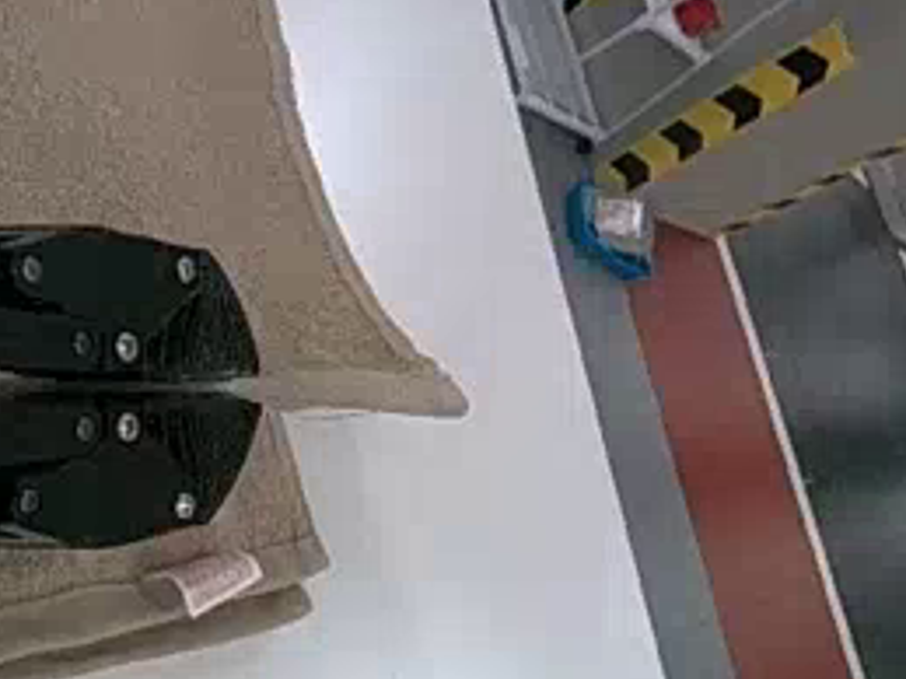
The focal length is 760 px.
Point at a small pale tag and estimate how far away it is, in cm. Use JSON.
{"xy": [211, 579], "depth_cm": 23.8}
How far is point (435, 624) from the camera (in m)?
0.338
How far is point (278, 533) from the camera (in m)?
0.276
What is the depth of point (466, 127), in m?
0.491
